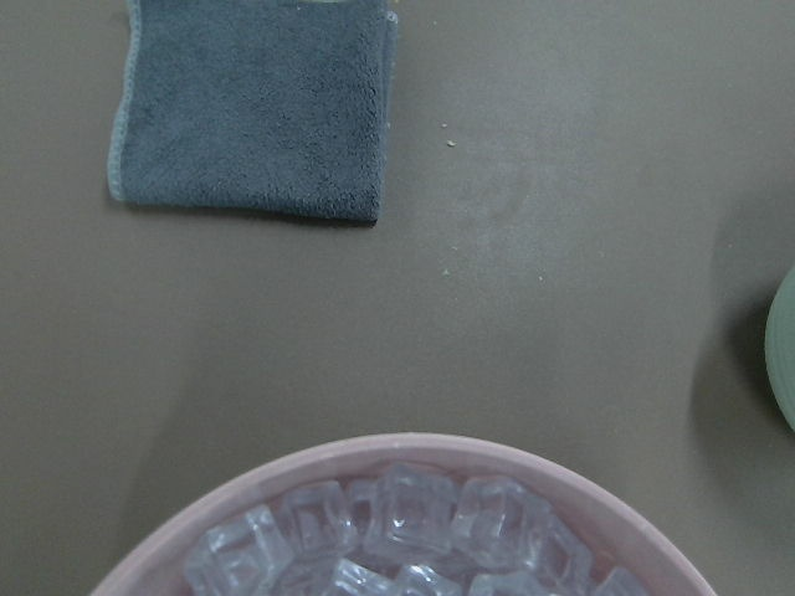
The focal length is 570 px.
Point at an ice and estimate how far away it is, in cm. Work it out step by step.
Pixel: (498, 514)
Edge pixels: (459, 501), (527, 540)
Span in the image = √((527 - 459)² + (540 - 501)²) = 78 px
Real span ≈ 2.4 cm
Distance from the camera = focal length · real span / span in the image = 570 · 2.4 / 78 = 17.5 cm
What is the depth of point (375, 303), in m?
0.267
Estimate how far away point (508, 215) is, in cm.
28.6
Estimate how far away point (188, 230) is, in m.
0.266
